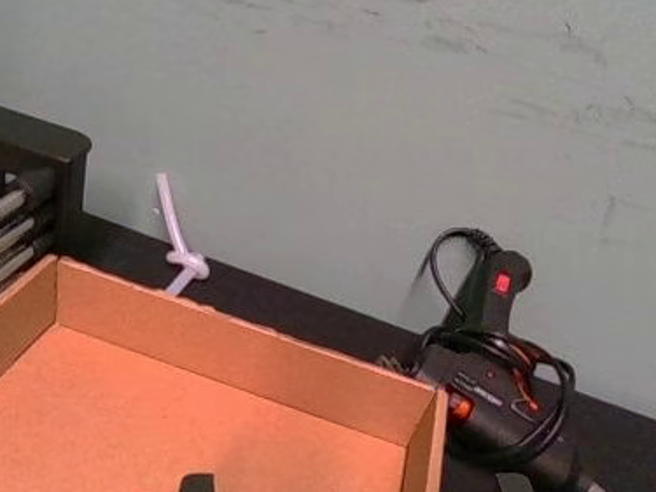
How far does the spot at pixel column 119, row 65 lie from the point of view of this shot? In meters, please. A rough figure will do. Format: JSON

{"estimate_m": 0.40}

From where this photo was taken, how far away is the glue gun near column 495, row 340? In meters, please. A rough figure will do. Format: JSON

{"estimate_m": 0.33}

What depth does the camera see the spot at pixel column 191, row 20 at? In meters, please. A rough figure will do. Format: JSON

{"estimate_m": 0.38}

What is the depth value of the spot at pixel column 294, row 254? In meters, please. A rough figure will do. Format: JSON

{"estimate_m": 0.42}

Next, the distance between the glue gun near column 495, row 340 and the spot at pixel column 294, row 254. In meters, please. A rough figure will do. Format: JSON

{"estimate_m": 0.14}

